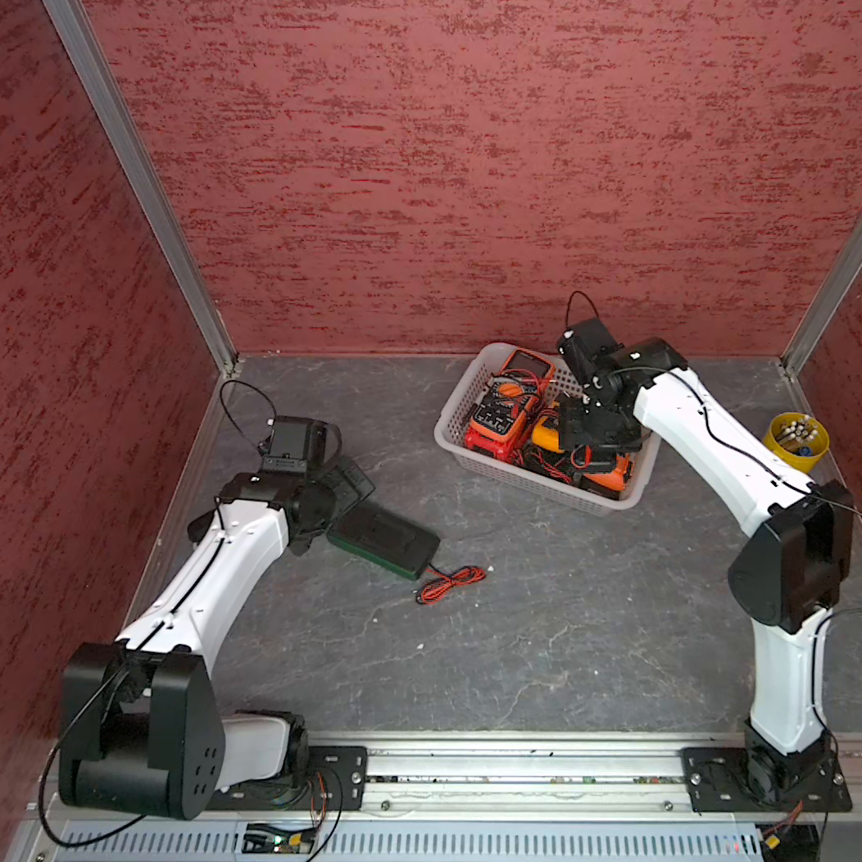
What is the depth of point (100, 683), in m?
0.409
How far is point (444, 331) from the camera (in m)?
1.220
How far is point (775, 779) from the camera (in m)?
0.659
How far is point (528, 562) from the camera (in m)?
0.947
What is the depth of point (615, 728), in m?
0.794
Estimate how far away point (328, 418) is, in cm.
114.1
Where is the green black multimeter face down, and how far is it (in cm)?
(405, 547), 92.8 cm
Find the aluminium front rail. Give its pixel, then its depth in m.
(409, 778), 0.767 m
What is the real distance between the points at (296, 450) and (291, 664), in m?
0.369
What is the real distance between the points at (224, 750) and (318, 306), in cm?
86.2
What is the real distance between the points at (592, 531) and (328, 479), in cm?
44.4
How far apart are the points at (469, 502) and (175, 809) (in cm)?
65.1
